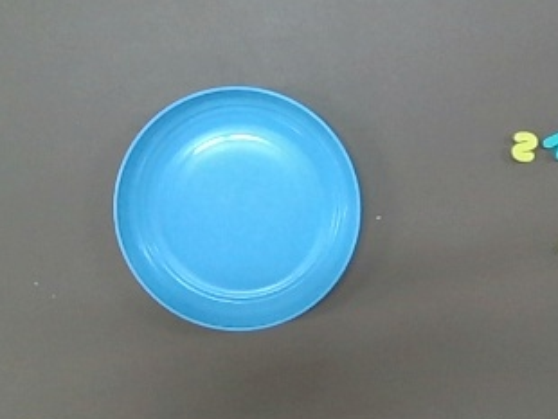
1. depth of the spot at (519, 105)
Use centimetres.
Its depth is about 56.4 cm.
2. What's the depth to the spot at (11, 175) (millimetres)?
Estimated at 589 mm.
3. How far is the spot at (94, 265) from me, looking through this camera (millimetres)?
I'd say 596 mm.
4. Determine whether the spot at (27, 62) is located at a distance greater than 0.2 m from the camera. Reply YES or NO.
YES
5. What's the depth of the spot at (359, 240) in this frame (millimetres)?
Roughly 583 mm from the viewpoint.
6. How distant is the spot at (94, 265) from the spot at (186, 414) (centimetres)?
roughly 15.0 cm
